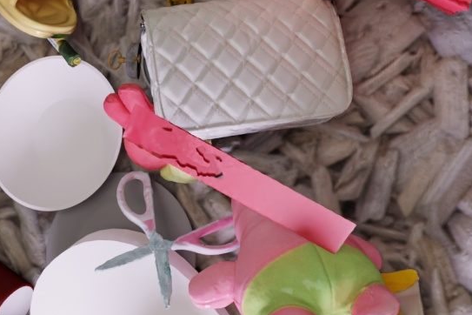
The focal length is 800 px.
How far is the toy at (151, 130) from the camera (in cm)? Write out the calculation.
Opposite edges: (117, 89), (219, 177)
True size: about 14.0 cm
Size in the image = sqrt((219 - 117)^2 + (177 - 89)^2) = 135 px
Depth = focal length * true size / size in the image = 800 * 14.0 / 135 = 83.0 cm
